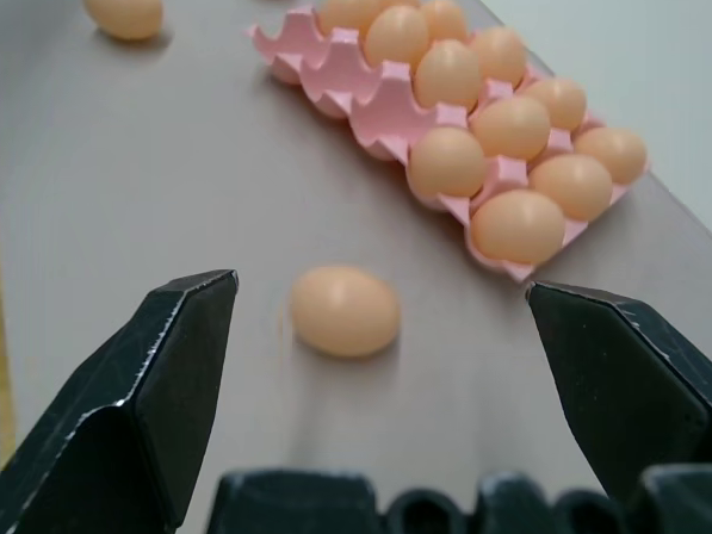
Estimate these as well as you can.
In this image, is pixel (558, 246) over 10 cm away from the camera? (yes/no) yes
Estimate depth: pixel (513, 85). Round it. approximately 30 cm
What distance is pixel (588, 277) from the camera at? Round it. approximately 26 cm
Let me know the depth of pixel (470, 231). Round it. approximately 23 cm
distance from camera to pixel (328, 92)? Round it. approximately 26 cm
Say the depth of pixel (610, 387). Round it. approximately 7 cm
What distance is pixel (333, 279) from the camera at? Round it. approximately 20 cm
